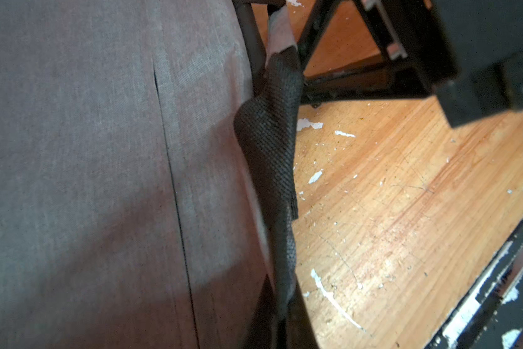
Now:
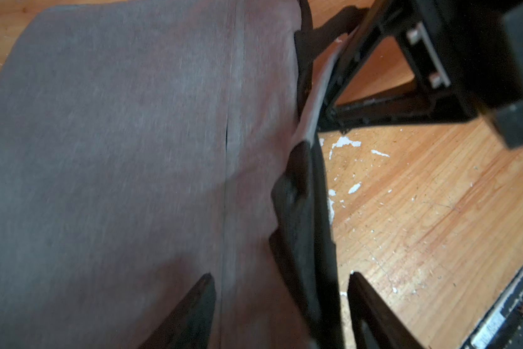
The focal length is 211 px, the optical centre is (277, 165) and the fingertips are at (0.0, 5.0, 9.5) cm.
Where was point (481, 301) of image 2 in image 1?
[454, 289]
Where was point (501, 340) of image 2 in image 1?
[475, 327]
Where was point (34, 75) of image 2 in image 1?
out of view
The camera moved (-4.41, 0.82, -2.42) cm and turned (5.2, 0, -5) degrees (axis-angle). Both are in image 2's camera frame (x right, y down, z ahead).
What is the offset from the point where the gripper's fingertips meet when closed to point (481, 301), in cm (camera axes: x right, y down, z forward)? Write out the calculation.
Same point in image 1: (454, 289)
Lens distortion: small
Corrected for the turn = (454, 289) rotated by (-5.2, 0, 5) degrees = (452, 333)
Shift in y = 333 - 301 = 32 px
Pixels from centre = 333 - 165 = 168 px
Depth = (focal length × move down - pixels from centre × move ahead) / shift = (211 × 0.82 - 168 × (-2.42)) / 32 = (173.02 - (-406.56)) / 32 = 579.58 / 32 = 18.1 cm
Right of the camera ≈ 17.5 cm
Down from the camera ≈ 11.0 cm
From the fingertips = (right, down, depth) - fingertips = (17.5, 11.0, 18.1) - (0.0, 5.0, 9.5) = (17.5, 6.0, 8.6) cm
Between the fingers? no
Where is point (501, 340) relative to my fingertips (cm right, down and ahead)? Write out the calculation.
Same point in image 1: (475, 327)
Lens distortion: small
Corrected for the turn = (475, 327) rotated by (-5.2, 0, 5) degrees = (475, 379)
Shift in y = 379 - 340 = 39 px
Pixels from centre = 379 - 165 = 214 px
Depth = (focal length × move down - pixels from centre × move ahead) / shift = (211 × 0.82 - 214 × (-2.42)) / 39 = (173.02 - (-517.88)) / 39 = 690.9 / 39 = 17.7 cm
Right of the camera ≈ 18.8 cm
Down from the camera ≈ 13.8 cm
From the fingertips = (right, down, depth) - fingertips = (18.8, 13.8, 17.7) - (0.0, 5.0, 9.5) = (18.8, 8.8, 8.2) cm
Between the fingers? no
